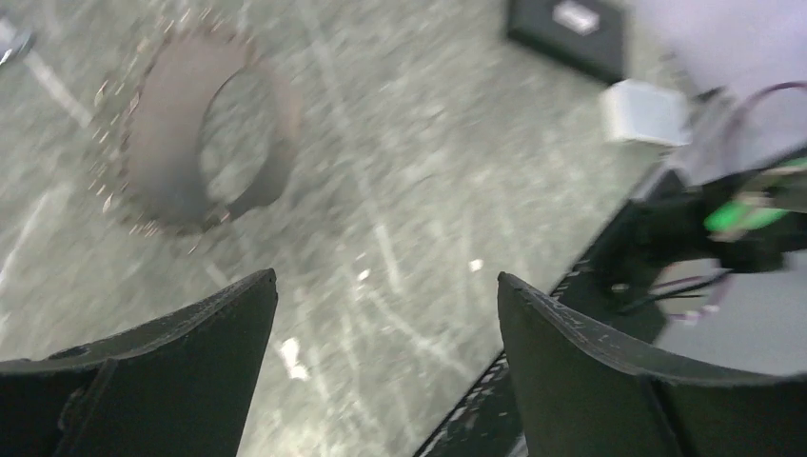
**Check the distance from my fingertips to the black box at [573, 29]. Give it in cm.**
43.4

